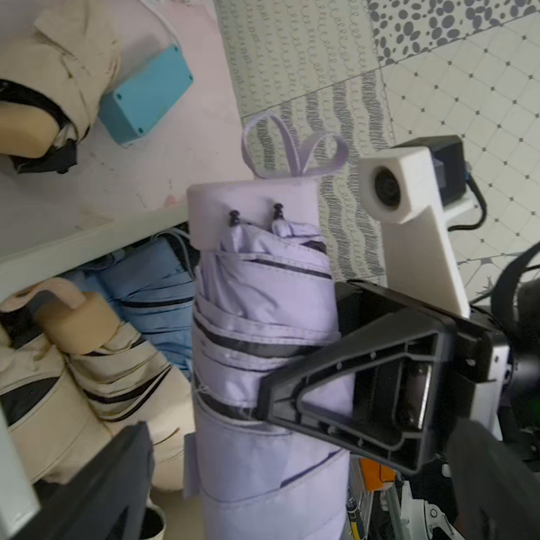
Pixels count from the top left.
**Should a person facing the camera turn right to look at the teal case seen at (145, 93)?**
yes

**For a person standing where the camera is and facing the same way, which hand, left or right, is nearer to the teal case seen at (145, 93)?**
left

